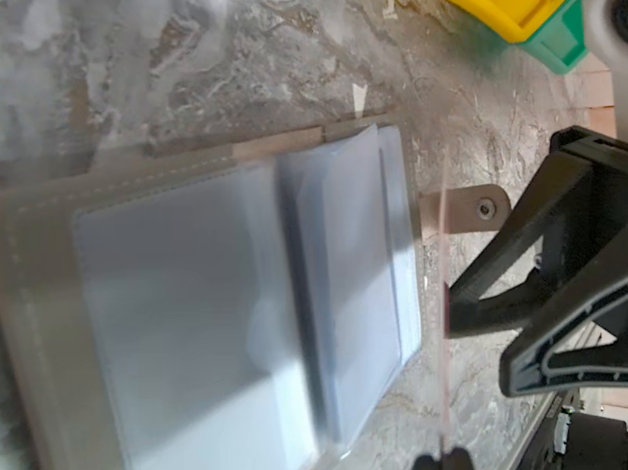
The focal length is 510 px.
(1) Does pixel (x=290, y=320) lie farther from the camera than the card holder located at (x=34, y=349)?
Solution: Yes.
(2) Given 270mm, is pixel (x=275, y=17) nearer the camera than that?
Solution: Yes.
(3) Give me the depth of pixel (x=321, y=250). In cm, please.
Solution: Roughly 17cm.
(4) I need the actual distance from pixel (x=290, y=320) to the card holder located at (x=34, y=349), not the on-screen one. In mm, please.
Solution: Roughly 68mm.
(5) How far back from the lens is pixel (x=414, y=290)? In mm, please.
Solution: Roughly 224mm.
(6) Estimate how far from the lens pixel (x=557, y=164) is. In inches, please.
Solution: Roughly 7in.
